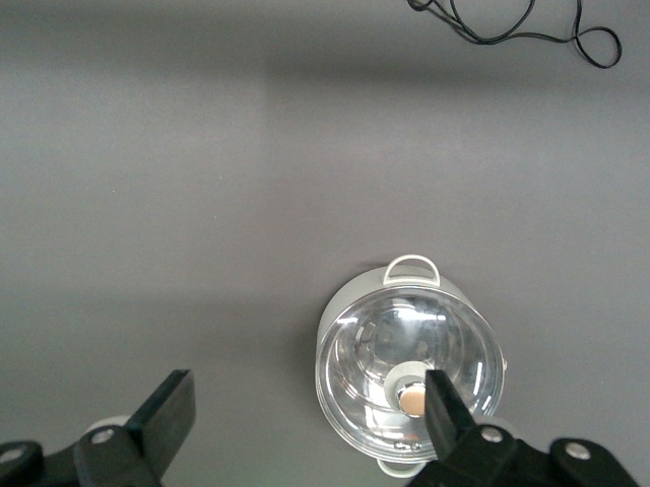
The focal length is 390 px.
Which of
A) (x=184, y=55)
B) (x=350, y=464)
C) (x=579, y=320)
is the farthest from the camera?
(x=350, y=464)

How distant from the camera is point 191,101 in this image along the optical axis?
0.59 metres

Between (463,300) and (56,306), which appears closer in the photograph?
(463,300)

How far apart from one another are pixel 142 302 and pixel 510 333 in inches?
23.38

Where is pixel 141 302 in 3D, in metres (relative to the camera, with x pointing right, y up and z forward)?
(-0.301, -0.094, 0.633)

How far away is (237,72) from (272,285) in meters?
0.33

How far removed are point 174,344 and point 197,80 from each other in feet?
1.37

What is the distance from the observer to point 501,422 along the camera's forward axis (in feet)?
2.12

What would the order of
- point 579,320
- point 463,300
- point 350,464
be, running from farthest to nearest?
point 350,464 > point 579,320 > point 463,300

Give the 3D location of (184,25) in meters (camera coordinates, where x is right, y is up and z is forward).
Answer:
(-0.212, 0.324, 0.576)

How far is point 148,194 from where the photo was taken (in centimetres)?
61.0

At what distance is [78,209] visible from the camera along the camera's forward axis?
2.019 feet

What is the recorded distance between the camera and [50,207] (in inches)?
24.23

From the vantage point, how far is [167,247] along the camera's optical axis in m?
0.62

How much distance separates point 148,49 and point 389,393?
59.0cm

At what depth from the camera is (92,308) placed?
636mm

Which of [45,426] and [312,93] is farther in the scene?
[45,426]

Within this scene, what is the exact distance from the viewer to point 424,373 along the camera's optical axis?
45.5 cm

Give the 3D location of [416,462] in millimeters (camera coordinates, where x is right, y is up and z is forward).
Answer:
(114, -278, 498)

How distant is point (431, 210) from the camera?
1.977 feet

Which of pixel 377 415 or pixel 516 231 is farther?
pixel 516 231

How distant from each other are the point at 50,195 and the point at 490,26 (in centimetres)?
71.6

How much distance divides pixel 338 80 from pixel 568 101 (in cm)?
34.1
